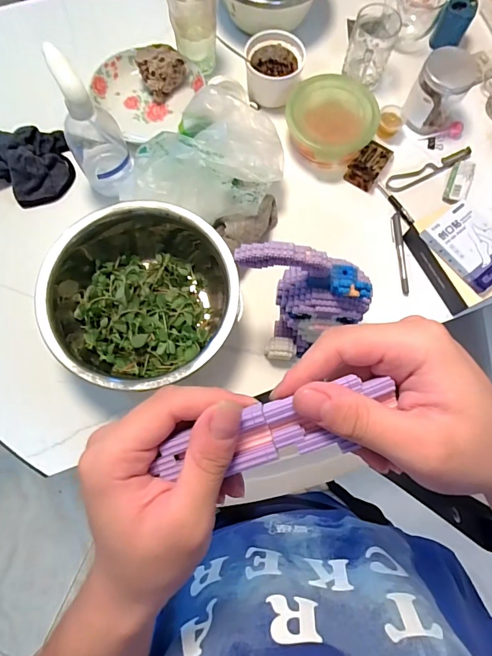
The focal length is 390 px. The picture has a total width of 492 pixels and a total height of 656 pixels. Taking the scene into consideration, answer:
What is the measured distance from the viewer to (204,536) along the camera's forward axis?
0.571 ft

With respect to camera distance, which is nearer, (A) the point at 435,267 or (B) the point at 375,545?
(B) the point at 375,545

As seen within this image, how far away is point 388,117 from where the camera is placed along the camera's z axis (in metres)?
0.67

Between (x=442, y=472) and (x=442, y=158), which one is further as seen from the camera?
(x=442, y=158)

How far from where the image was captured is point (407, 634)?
0.22 metres

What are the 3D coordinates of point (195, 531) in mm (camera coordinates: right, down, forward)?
(-22, 89, 172)

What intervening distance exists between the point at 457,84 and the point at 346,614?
2.315 feet

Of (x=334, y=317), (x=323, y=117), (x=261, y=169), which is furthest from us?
(x=323, y=117)

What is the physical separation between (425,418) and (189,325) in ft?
1.41

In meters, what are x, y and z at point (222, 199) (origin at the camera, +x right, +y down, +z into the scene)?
(-0.033, -0.185, 0.565)

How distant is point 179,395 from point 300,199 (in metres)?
0.55

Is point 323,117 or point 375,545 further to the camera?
point 323,117

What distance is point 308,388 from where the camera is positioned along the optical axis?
18.3cm

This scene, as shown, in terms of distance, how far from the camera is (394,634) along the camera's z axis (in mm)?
226

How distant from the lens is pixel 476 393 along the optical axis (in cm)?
17.3

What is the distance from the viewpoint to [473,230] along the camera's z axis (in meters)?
0.57

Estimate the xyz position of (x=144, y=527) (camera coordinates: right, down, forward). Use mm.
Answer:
(-45, 88, 175)

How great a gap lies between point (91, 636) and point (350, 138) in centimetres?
67.9

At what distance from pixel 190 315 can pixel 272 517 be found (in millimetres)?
296

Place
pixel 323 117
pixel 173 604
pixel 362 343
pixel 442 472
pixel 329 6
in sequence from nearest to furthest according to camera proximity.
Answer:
pixel 442 472, pixel 362 343, pixel 173 604, pixel 323 117, pixel 329 6

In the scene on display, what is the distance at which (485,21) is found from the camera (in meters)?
0.72

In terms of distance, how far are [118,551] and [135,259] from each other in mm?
480

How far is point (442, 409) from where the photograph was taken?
171mm
